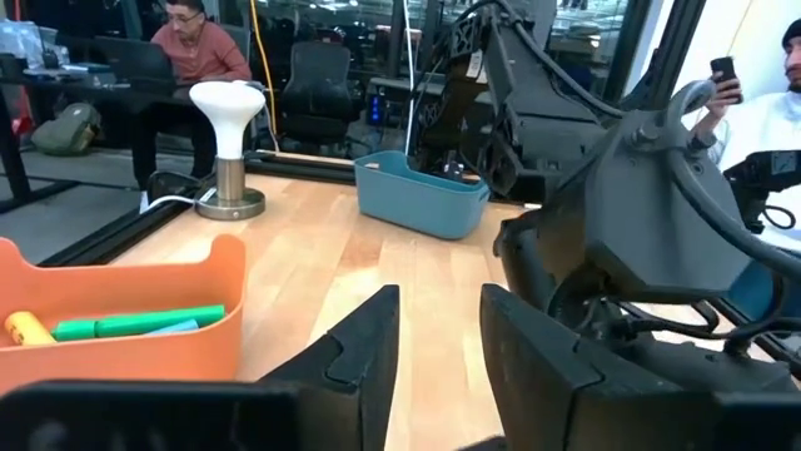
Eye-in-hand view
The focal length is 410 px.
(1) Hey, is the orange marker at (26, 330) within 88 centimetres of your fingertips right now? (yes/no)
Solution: Yes
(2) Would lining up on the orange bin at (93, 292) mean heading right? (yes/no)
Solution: No
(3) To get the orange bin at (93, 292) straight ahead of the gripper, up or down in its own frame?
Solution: Down
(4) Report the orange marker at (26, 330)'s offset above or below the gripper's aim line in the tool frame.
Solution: Down 12.4 centimetres
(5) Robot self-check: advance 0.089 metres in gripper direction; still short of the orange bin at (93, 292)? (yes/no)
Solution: Yes
